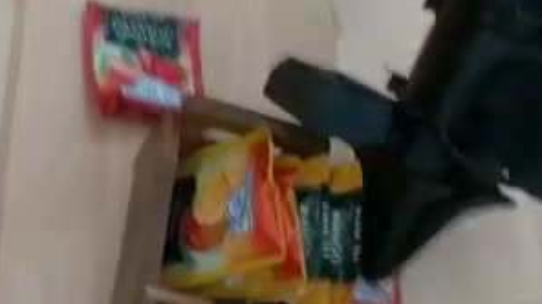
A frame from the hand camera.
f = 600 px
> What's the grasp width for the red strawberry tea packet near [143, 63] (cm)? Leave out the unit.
6.4
